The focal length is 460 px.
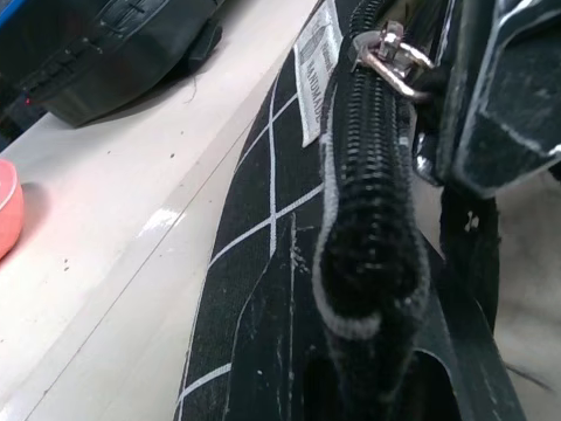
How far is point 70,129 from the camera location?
1.548ft

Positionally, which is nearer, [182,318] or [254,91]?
[182,318]

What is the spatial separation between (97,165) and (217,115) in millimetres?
116

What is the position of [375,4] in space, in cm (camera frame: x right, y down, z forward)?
(1.8, -4.0, 8.5)

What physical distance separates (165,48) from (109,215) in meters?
0.149

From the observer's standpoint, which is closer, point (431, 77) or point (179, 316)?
point (431, 77)

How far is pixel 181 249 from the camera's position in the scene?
204 mm

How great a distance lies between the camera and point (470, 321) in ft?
0.219

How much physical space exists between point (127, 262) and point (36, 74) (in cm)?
26.4

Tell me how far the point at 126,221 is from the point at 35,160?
0.253 metres

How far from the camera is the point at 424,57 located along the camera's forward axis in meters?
0.068

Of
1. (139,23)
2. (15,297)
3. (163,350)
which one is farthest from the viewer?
(139,23)

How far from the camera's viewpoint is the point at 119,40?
1.102ft

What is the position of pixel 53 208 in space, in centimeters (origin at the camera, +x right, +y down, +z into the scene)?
(-16.2, -0.1, 33.2)

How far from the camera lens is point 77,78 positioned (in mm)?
380

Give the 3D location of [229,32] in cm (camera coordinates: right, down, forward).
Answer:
(-4.8, -16.7, 42.3)

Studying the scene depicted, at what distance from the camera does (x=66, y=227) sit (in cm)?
29.5

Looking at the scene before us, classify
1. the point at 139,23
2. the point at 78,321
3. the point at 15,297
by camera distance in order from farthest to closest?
the point at 139,23 → the point at 15,297 → the point at 78,321

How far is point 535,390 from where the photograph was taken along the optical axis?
0.093 metres

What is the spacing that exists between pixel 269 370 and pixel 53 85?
41.5 cm

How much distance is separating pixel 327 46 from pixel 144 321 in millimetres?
123

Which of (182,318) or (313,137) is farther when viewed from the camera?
(182,318)

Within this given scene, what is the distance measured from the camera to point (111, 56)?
1.135ft
